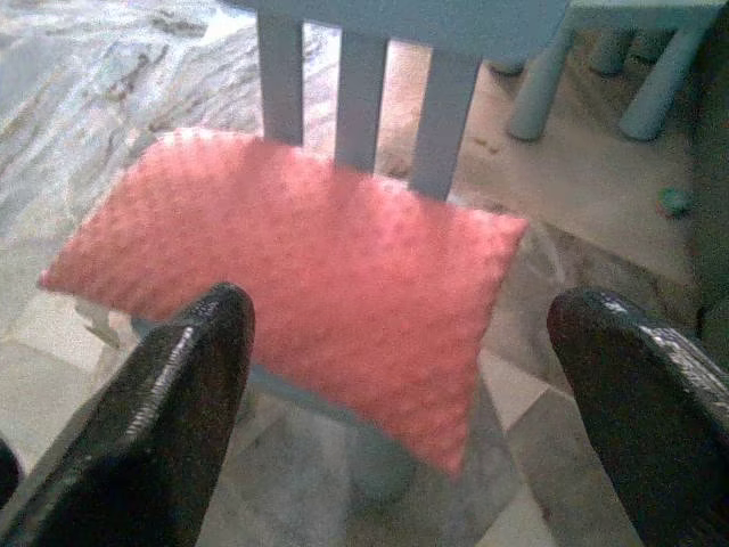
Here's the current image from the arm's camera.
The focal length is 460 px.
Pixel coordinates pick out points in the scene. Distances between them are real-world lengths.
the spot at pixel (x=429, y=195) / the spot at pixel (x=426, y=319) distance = 18.8 cm
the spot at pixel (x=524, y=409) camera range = 69.8 cm
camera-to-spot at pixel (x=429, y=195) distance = 48.9 cm
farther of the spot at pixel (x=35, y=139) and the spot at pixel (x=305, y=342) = the spot at pixel (x=35, y=139)
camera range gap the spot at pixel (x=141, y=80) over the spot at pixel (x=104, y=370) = 39.9 cm
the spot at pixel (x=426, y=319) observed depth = 34.5 cm
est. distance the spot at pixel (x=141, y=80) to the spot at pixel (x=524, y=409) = 114.6 cm
